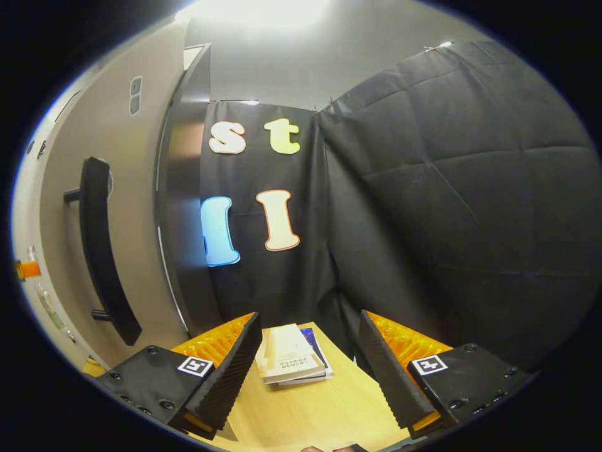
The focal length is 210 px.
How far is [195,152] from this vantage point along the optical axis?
1.509ft

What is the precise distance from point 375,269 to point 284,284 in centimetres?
40.7

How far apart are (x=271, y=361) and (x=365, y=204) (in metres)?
0.725

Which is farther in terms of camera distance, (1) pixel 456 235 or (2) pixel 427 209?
(2) pixel 427 209

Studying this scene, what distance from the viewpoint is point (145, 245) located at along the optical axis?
0.239 metres

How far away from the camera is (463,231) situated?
0.410 metres

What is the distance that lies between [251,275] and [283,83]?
4.679ft

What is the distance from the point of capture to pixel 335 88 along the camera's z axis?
1094 mm

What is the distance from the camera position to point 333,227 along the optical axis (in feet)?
3.047

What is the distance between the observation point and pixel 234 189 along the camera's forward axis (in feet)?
2.710

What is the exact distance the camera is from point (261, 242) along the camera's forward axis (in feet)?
2.794

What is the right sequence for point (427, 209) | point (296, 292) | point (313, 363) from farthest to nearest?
point (296, 292) → point (427, 209) → point (313, 363)

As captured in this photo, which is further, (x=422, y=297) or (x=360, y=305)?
(x=360, y=305)

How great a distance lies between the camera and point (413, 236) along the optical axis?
574 mm

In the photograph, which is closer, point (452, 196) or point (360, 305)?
point (452, 196)

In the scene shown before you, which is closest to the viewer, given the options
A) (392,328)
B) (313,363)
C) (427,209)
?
(392,328)

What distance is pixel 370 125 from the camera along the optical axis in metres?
0.713

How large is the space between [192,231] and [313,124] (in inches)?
40.55

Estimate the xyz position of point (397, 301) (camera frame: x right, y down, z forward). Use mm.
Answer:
(353, 316, 633)

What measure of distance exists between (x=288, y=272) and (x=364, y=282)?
345 mm

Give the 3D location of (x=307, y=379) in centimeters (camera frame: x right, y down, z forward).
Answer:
(1.1, 49.0, 41.0)

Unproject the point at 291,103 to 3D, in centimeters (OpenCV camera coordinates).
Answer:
(-7.5, -91.8, 110.6)

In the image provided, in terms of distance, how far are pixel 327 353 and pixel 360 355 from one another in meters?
0.329
